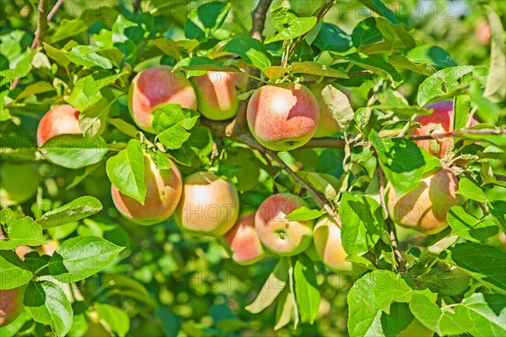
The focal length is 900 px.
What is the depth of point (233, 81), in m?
0.981
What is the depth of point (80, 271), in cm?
86.8
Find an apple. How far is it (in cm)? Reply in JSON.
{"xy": [425, 202], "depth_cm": 89.9}
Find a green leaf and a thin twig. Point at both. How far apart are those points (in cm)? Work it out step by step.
Green leaf: at (82, 258), depth ≈ 87.5 cm
Thin twig: at (390, 222), depth ≈ 93.6 cm
Difference across the image ≈ 31.0 cm
Depth difference = 93.6 − 87.5 = 6.1 cm
Distance = √(difference across the image² + depth difference²) = √(31.0² + 6.1²) = 31.6 cm
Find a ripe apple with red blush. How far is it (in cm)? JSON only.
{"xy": [154, 195], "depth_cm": 95.6}
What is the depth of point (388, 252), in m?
0.902
